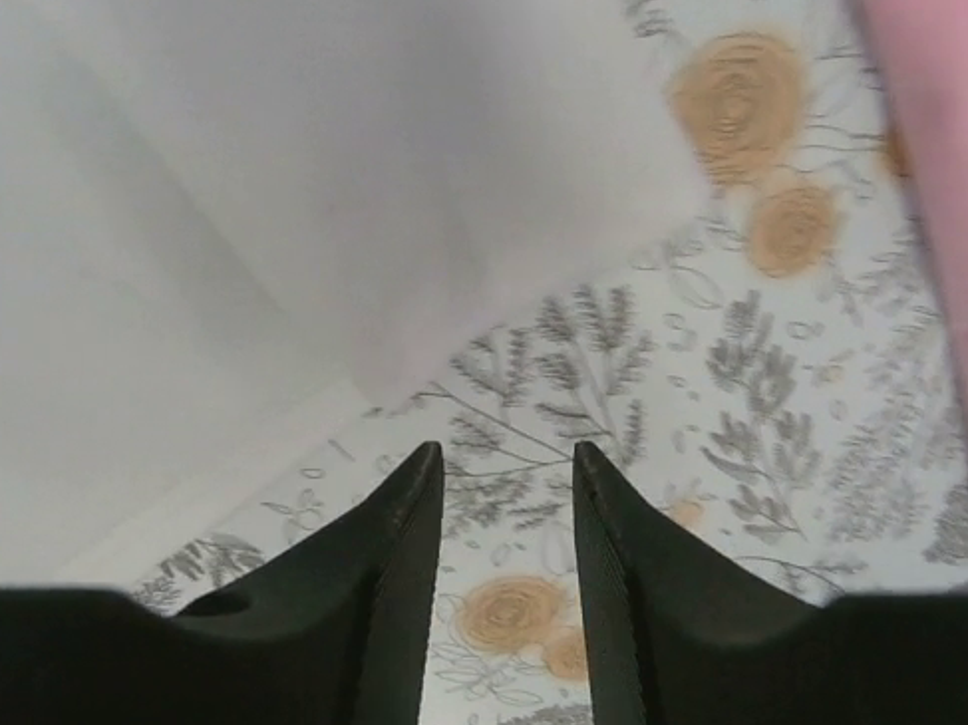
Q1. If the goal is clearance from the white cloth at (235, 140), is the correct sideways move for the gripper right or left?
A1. right

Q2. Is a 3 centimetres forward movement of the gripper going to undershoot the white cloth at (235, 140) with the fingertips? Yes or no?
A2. yes

